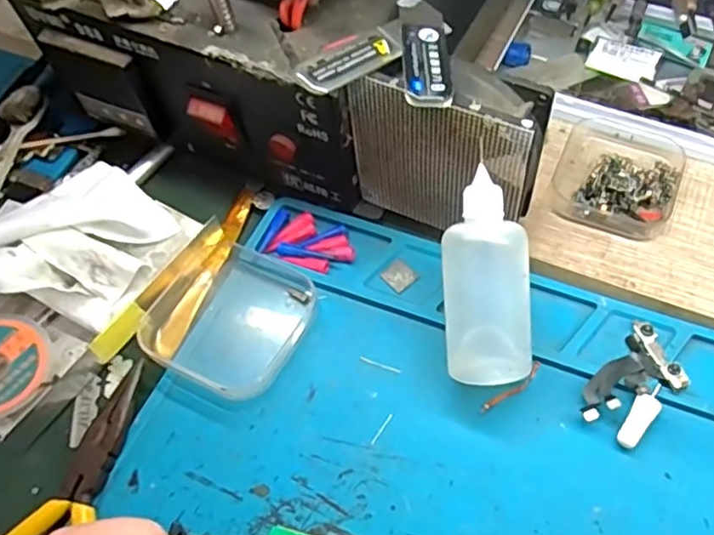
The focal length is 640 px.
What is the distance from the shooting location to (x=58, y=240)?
32.0 centimetres

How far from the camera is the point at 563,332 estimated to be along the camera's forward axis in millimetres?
279

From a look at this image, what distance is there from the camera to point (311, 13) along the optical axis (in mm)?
284

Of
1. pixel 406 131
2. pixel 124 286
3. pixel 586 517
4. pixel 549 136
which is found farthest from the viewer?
pixel 549 136

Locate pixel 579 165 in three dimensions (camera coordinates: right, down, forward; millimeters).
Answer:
(122, -56, 339)

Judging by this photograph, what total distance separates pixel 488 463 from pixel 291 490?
8.0cm

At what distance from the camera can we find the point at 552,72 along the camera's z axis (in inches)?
14.75

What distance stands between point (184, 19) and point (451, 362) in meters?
0.185

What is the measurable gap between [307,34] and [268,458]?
17.8cm

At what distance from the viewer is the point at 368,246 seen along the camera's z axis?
318mm

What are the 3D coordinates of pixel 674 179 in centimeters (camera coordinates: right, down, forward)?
(16.2, -4.5, 30.7)

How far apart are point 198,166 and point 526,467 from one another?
0.238m

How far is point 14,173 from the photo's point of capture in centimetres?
36.5

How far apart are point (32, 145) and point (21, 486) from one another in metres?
0.180

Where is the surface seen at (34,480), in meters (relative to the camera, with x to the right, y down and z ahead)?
(-0.128, 0.086, 0.283)

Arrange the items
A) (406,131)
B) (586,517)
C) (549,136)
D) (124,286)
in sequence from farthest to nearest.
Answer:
(549,136) > (124,286) > (406,131) > (586,517)

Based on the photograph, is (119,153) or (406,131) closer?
(406,131)

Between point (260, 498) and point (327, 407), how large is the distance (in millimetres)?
44

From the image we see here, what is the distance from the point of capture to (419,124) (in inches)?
10.39

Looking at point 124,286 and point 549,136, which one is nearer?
point 124,286

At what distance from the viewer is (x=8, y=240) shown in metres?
0.320

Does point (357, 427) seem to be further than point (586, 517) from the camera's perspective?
Yes

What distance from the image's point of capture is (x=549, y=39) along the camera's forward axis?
38.7 cm
